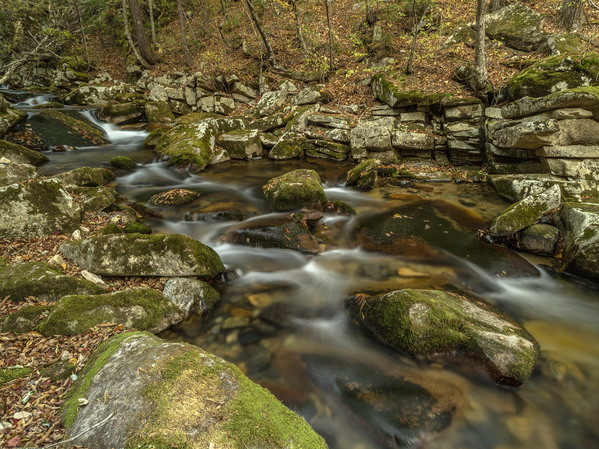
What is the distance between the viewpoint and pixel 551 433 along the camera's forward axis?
2.70 meters

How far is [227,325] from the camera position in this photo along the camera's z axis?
14.2 ft

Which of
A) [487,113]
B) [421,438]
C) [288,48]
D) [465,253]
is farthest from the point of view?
[288,48]

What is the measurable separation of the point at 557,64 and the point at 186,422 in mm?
11986

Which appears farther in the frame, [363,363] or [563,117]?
[563,117]

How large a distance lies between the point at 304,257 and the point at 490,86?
9.37m

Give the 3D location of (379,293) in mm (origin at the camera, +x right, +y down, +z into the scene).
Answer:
(1398, 1203, 4790)

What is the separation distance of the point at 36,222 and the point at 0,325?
2532mm

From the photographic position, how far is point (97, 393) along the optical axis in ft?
7.14

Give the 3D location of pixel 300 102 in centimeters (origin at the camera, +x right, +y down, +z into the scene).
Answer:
(8, -571, 1320)

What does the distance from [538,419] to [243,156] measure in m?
11.4

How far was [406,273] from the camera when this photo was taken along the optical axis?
5.22 metres

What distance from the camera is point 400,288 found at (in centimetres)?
485

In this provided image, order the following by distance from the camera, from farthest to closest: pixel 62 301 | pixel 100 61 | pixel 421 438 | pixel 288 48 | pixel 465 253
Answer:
pixel 100 61 → pixel 288 48 → pixel 465 253 → pixel 62 301 → pixel 421 438

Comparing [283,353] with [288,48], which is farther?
[288,48]

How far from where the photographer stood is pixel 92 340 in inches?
123

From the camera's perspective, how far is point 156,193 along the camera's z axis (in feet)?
28.7

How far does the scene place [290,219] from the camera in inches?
271

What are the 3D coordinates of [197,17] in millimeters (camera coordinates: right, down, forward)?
(-7608, -15734, 22008)

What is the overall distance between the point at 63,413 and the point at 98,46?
98.0 feet

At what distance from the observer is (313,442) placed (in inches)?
80.1

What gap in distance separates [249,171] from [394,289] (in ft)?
24.9

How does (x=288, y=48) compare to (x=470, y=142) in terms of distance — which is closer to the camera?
(x=470, y=142)
